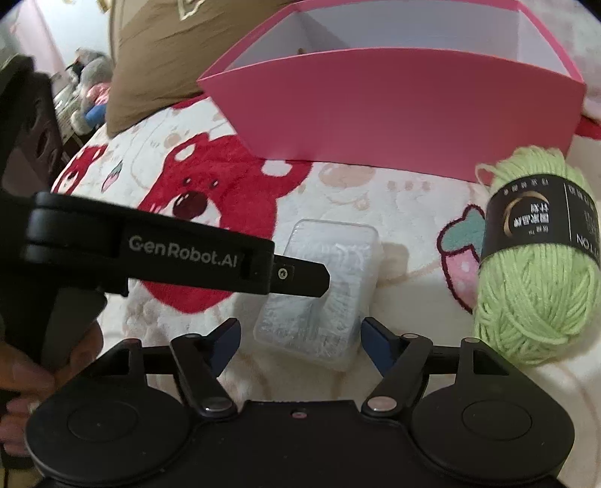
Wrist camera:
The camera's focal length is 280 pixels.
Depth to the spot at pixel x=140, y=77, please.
The spot at pixel x=140, y=77 is at a depth of 43.3 centimetres.

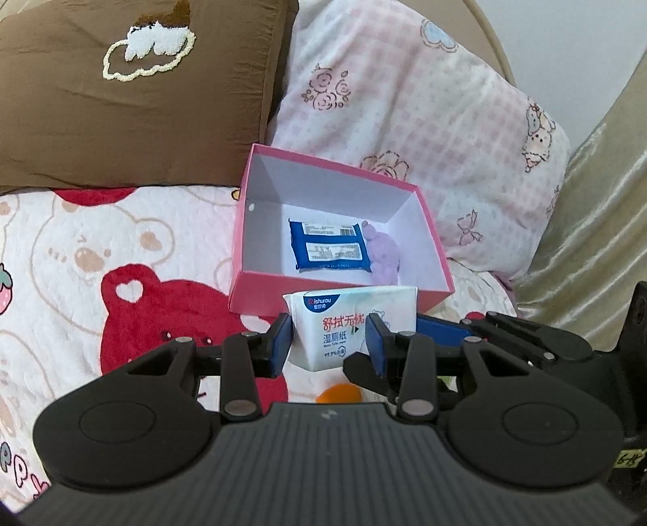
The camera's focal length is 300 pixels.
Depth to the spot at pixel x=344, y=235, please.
The spot at pixel x=344, y=235 is at a depth of 47.3 centimetres.

